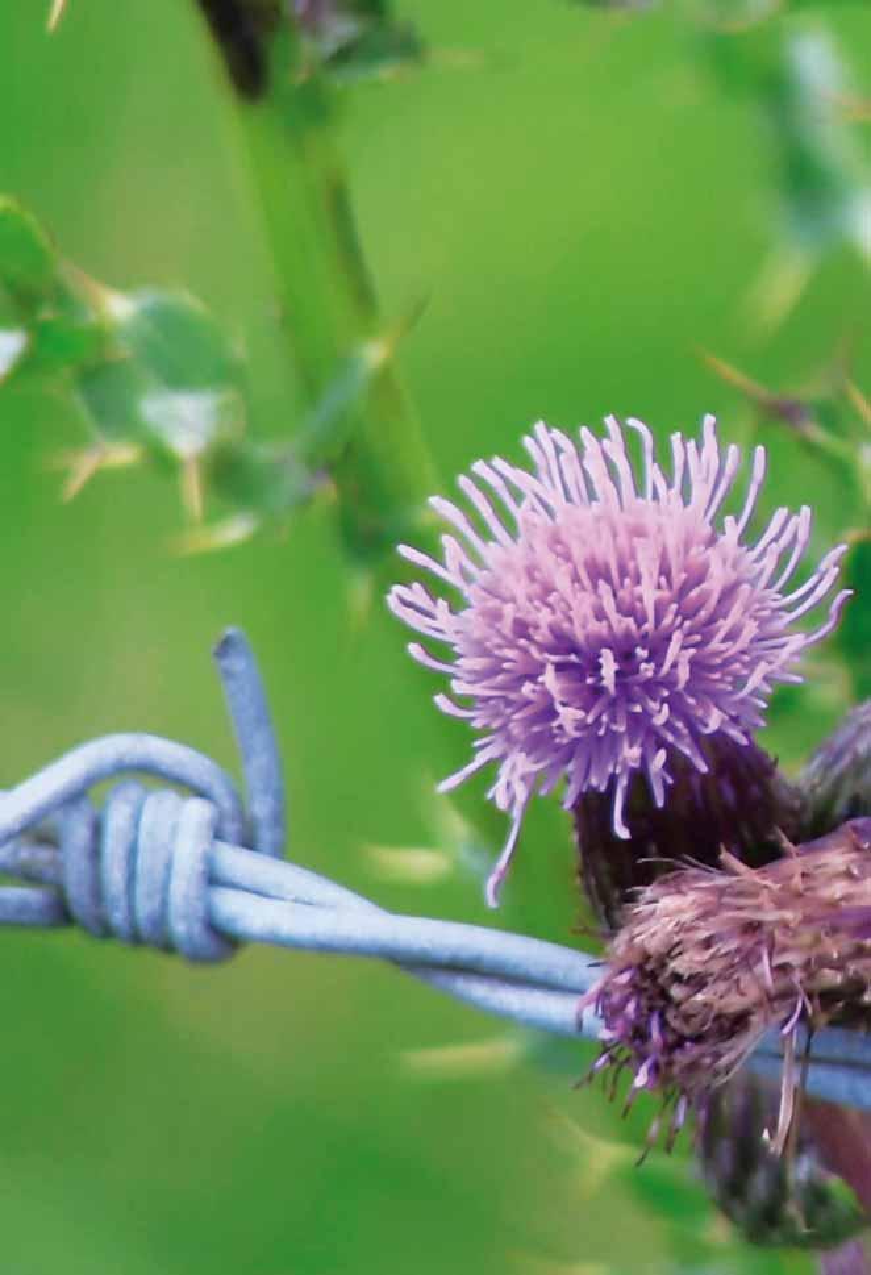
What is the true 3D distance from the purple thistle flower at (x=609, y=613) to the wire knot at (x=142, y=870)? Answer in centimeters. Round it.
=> 3
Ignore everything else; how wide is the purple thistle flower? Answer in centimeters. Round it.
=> 2
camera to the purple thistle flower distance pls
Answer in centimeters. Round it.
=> 16
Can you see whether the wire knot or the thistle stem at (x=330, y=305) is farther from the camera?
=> thistle stem
